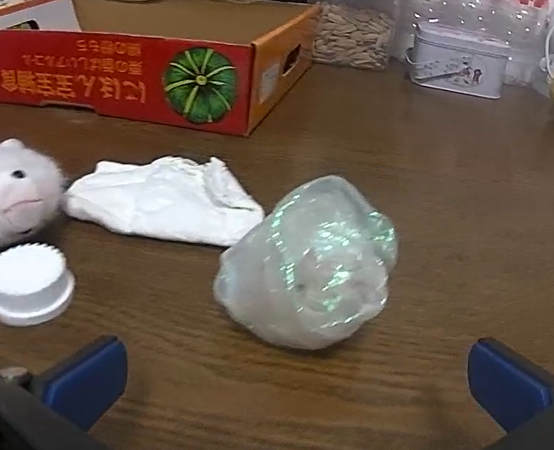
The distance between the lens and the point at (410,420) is 18 cm.
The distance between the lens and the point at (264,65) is 38 cm.
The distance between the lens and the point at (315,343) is 19 cm.
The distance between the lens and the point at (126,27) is 59 cm.
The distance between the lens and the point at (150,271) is 24 cm.
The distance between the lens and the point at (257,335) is 20 cm.
